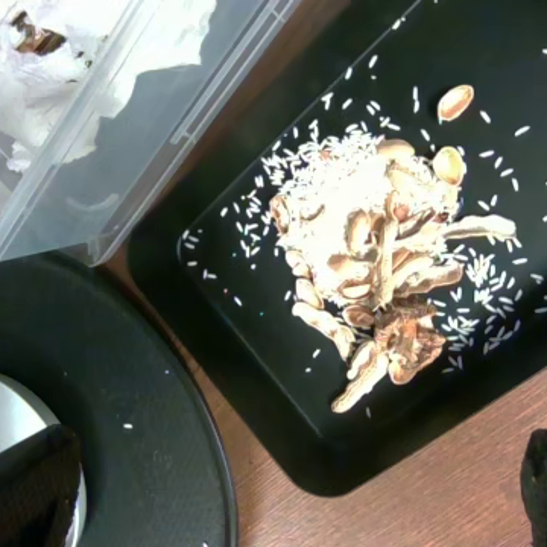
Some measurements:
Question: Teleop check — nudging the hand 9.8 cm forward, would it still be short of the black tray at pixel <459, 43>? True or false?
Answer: true

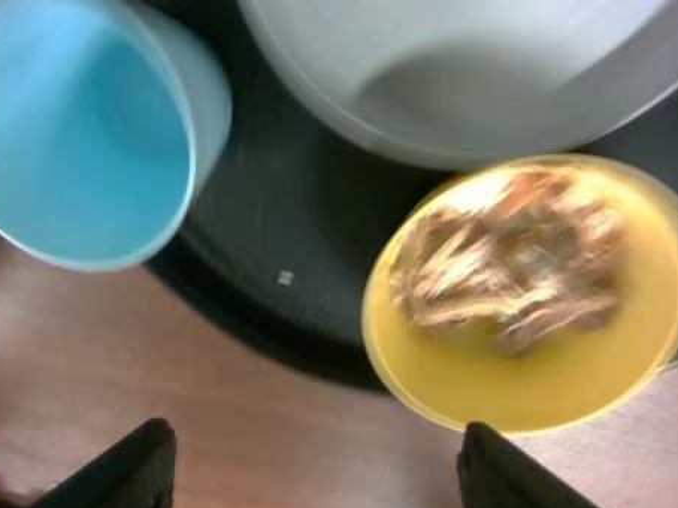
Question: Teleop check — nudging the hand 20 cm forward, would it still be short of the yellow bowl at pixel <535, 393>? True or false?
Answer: false

